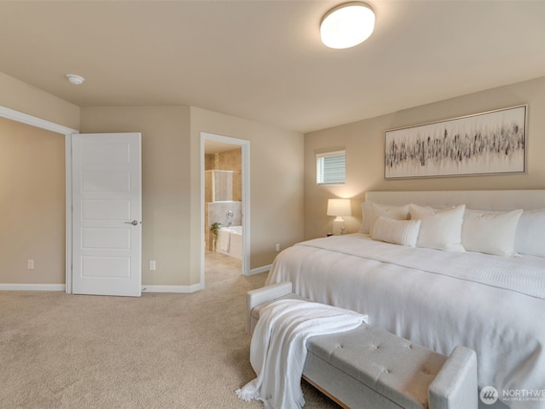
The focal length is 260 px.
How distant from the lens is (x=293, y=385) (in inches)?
57.9

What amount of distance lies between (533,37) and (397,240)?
187 cm

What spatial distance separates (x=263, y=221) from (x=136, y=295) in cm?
209

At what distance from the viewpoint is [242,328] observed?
2420mm

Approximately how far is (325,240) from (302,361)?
1.46m

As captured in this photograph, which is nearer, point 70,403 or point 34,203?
point 70,403

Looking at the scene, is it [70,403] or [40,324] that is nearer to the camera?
[70,403]

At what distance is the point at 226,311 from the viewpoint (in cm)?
276

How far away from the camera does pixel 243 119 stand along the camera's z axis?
3.93 metres

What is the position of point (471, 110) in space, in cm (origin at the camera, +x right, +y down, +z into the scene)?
(227, -107, 307)

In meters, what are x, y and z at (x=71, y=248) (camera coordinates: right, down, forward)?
(-2.51, 0.55, 3.12)

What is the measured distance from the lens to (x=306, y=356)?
1.49m

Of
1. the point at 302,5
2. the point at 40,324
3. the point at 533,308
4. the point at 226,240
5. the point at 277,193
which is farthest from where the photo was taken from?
the point at 226,240

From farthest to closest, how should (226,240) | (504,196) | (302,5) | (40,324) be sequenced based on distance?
(226,240) → (504,196) → (40,324) → (302,5)

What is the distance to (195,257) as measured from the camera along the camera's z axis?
3402 millimetres

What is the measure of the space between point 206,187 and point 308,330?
508 cm

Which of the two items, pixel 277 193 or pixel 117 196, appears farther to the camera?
pixel 277 193

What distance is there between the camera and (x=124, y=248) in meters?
3.10

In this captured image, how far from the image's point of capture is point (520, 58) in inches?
90.9

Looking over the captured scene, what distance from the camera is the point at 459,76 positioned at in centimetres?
260

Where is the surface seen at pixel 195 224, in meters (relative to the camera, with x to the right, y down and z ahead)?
(-1.03, 0.27, 3.40)

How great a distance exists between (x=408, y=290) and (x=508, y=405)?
0.63 meters

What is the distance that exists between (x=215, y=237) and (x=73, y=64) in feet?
13.6
